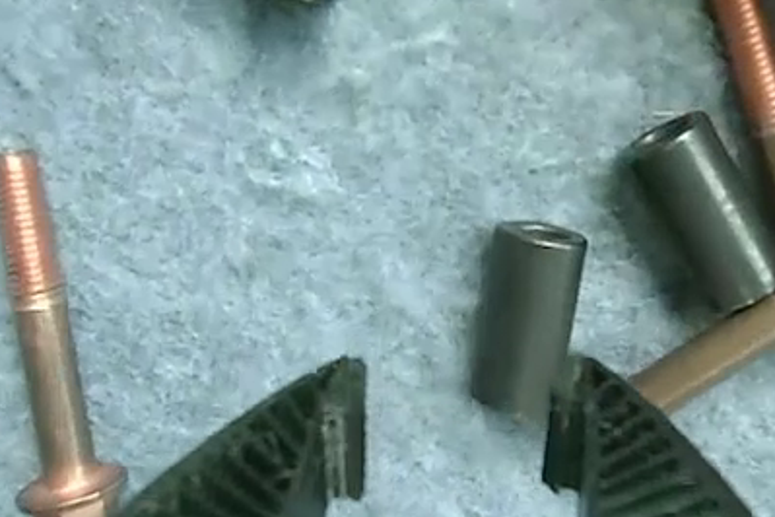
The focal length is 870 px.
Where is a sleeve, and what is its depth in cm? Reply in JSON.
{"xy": [527, 315], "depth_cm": 16.2}
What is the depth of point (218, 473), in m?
0.101
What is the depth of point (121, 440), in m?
0.183
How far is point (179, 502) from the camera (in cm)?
9.5
